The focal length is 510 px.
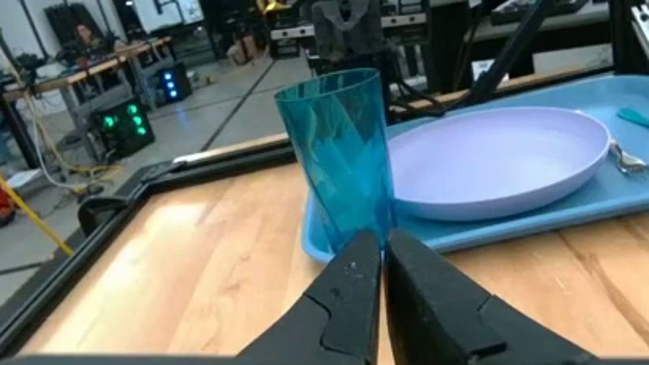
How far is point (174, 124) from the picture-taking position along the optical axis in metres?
5.31

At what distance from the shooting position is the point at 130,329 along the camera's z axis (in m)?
0.46

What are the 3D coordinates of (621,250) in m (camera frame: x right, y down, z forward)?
(0.222, 0.051, 0.379)

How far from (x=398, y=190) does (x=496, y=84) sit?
304mm

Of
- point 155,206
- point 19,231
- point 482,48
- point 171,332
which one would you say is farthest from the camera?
point 19,231

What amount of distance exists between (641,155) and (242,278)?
411 mm

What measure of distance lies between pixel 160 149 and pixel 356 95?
14.682ft

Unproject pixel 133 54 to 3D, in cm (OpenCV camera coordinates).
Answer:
(-198.3, -133.7, 532.8)

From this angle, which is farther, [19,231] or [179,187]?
[19,231]

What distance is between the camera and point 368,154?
41.8cm

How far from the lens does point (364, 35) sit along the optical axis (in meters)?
0.53

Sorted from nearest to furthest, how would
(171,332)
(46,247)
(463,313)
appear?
(463,313) < (171,332) < (46,247)

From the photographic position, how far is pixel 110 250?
2.102 ft

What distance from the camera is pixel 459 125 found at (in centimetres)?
64.1

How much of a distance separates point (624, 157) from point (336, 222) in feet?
0.96

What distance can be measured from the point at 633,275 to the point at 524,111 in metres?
0.30

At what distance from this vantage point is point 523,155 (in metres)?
0.56

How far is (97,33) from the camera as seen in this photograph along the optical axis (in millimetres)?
5306

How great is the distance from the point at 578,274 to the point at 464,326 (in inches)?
13.69

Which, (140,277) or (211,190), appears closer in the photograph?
(140,277)

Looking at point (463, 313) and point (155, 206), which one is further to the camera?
point (155, 206)

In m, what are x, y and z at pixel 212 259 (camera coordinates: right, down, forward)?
(-0.117, 0.081, 0.544)

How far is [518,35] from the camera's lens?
71.5 centimetres
